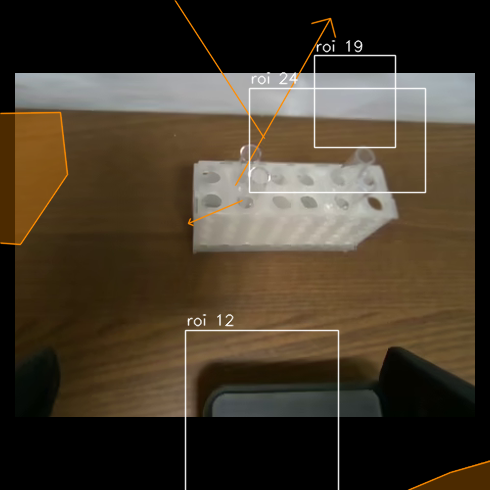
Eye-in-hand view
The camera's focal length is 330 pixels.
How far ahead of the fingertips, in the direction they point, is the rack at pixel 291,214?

20.1cm

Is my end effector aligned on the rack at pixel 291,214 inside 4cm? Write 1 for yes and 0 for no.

0

